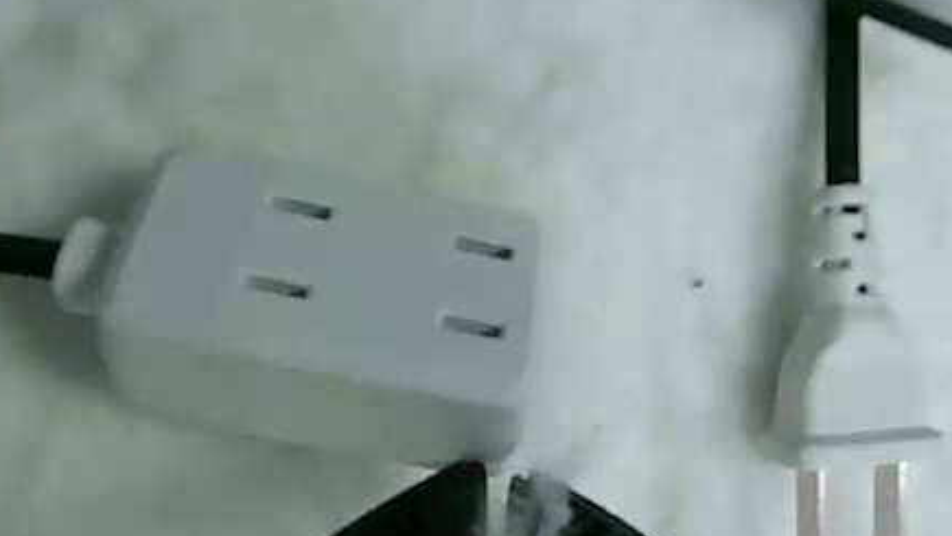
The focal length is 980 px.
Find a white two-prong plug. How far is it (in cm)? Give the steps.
Location: (850, 399)
Edges: (778, 394), (916, 362)
Size in pixels = √((916 − 778)² + (394 − 362)²) = 142 px
Real size ≈ 2.0 cm
Distance = focal length × real size / size in pixels = 980 × 2.0 / 142 = 13.8 cm
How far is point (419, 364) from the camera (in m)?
0.118
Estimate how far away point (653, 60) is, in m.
0.139
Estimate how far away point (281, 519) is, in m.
0.135
